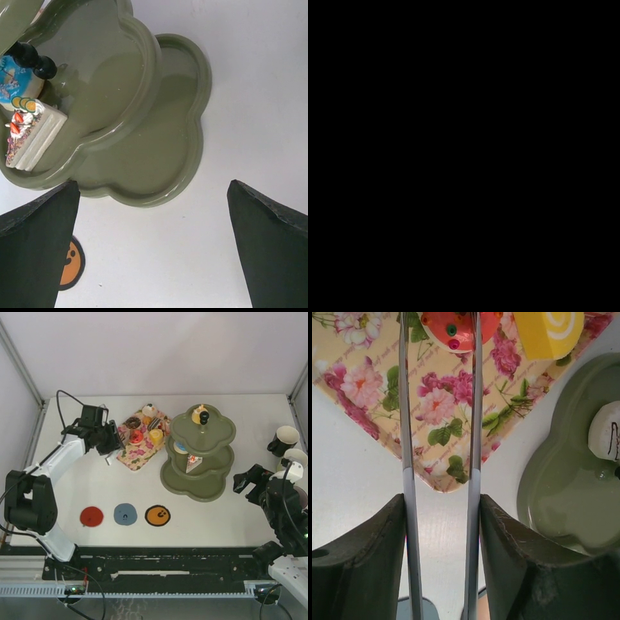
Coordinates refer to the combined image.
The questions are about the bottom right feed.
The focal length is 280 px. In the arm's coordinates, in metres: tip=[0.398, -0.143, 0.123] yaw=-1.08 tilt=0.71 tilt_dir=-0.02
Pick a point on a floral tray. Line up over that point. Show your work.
Floral tray: pixel (358, 383)
Where the gripper would land: (398, 459)
Offset right in the image ≈ -0.027 m
Offset up in the image ≈ 0.063 m
Image right, in the arm's axes = (cos(yaw), sin(yaw)) = (cos(-1.08), sin(-1.08)) = (0.471, -0.882)
Image up, in the arm's axes = (-sin(yaw), cos(yaw)) = (0.882, 0.471)
Move = offset right × image right + offset up × image up = -0.027 × (0.471, -0.882) + 0.063 × (0.882, 0.471) = (0.043, 0.053) m
Goal = tip + move = (0.398, -0.143) + (0.043, 0.053) = (0.441, -0.090) m
Length of the move = √(0.043² + 0.053²) = 0.068 m
Lined up before moving (within 0.02 m)? 0.068 ≥ 0.02, so no
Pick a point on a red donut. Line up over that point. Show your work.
Red donut: pixel (451, 325)
Where the gripper would land: (398, 459)
Offset right in the image ≈ 0.037 m
Offset up in the image ≈ 0.103 m
Image right, in the arm's axes = (cos(yaw), sin(yaw)) = (cos(-1.08), sin(-1.08)) = (0.471, -0.882)
Image up, in the arm's axes = (-sin(yaw), cos(yaw)) = (0.882, 0.471)
Move = offset right × image right + offset up × image up = 0.037 × (0.471, -0.882) + 0.103 × (0.882, 0.471) = (0.108, 0.016) m
Goal = tip + move = (0.398, -0.143) + (0.108, 0.016) = (0.506, -0.127) m
Length of the move = √(0.108² + 0.016²) = 0.109 m
Lined up before moving (within 0.02 m)? 0.109 ≥ 0.02, so no
